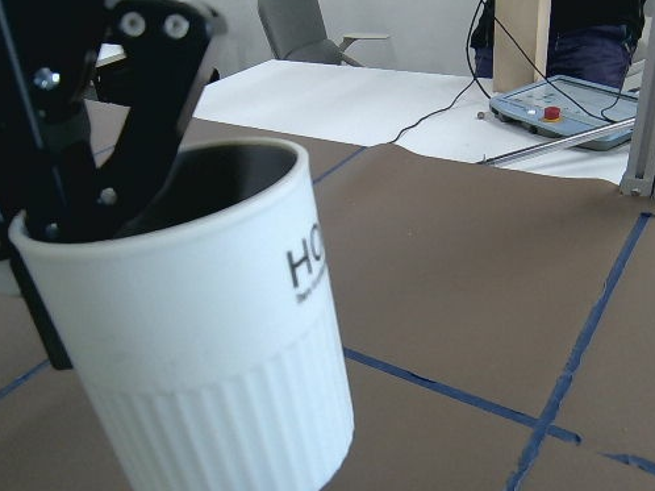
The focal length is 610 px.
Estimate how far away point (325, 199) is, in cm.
77.5
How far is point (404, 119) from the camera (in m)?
1.292
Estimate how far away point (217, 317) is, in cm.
16.2
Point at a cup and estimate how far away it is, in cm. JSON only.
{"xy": [196, 325], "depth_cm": 16.1}
